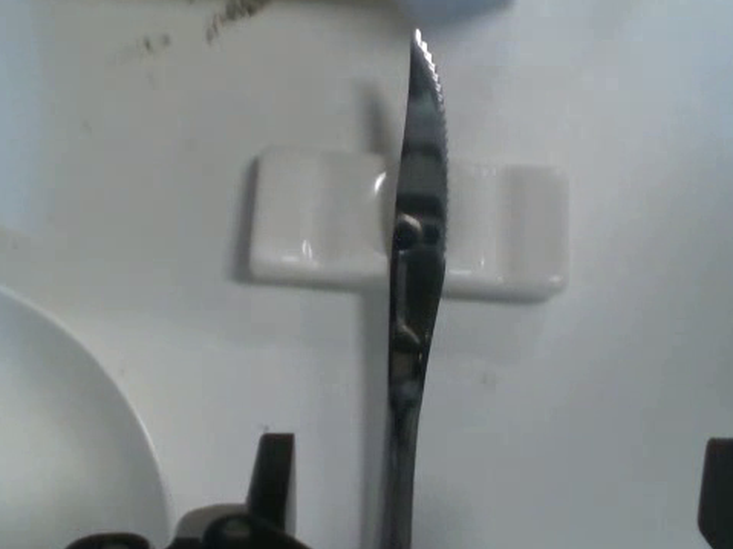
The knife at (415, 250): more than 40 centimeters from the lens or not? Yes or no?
no

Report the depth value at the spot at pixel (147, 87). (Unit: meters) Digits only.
0.30

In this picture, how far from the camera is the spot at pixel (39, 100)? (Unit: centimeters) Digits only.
30

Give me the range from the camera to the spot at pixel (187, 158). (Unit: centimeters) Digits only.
30

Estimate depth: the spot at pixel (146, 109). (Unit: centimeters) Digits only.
30

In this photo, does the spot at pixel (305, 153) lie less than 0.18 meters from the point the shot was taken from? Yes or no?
no

